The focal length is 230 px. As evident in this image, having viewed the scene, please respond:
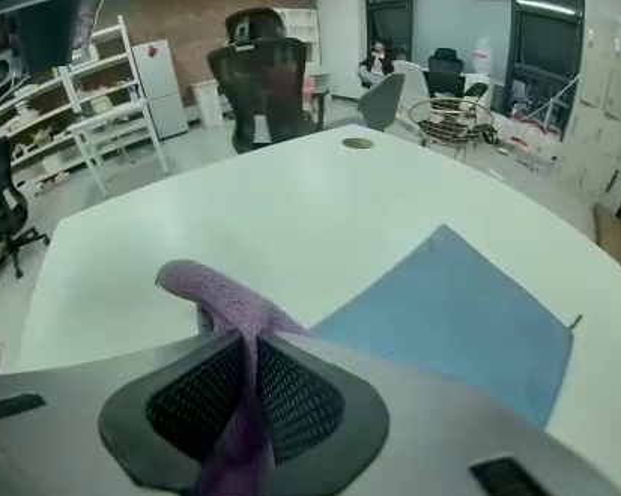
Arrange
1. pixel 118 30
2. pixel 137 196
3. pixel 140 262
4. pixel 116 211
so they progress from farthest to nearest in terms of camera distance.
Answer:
pixel 118 30
pixel 137 196
pixel 116 211
pixel 140 262

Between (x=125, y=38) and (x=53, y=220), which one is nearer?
(x=53, y=220)

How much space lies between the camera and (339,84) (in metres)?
4.02

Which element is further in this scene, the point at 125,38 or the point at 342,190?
the point at 125,38

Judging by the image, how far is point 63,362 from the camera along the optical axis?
0.10m

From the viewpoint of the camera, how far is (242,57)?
0.80m

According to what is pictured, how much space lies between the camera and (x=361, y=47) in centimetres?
331.2

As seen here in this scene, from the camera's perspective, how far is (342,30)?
10.699 ft

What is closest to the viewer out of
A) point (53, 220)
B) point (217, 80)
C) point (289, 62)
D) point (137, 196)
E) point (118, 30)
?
point (137, 196)

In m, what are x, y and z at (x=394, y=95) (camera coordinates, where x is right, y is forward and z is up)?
(0.617, 1.359, 0.993)

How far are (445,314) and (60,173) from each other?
4.14 meters

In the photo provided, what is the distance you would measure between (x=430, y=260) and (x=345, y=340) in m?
0.10

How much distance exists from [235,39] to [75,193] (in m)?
2.64

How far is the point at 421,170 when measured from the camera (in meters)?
0.32

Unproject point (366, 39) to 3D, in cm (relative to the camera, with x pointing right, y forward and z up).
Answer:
(125.5, 327.9, 369.7)

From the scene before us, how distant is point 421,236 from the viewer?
0.722ft

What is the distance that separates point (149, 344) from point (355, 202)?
24.0cm

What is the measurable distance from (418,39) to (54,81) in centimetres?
556.8

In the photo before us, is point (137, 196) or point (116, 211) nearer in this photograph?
point (116, 211)

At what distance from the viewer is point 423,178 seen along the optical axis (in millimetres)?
303

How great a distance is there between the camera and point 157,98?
2385 millimetres

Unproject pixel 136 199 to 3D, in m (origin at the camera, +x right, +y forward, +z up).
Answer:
(-0.244, 0.255, 0.066)

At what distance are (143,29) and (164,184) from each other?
14.483ft
